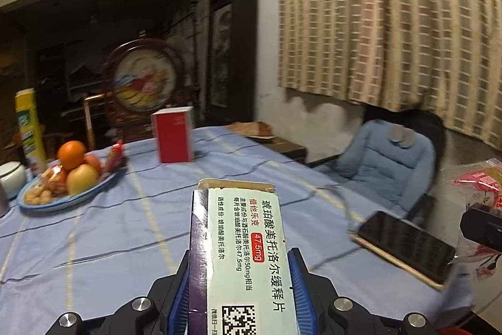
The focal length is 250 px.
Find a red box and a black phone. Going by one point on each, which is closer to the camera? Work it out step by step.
Red box: at (173, 134), depth ≈ 63.3 cm
Black phone: at (403, 246), depth ≈ 30.6 cm
Compare the depths: 30.6 < 63.3
Closer to the camera: black phone
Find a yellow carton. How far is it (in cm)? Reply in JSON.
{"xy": [31, 130], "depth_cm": 53.8}
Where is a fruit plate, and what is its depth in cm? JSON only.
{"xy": [65, 184], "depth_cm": 49.3}
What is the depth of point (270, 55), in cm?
165.8
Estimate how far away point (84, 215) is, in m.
0.43
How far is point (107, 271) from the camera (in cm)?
31.0
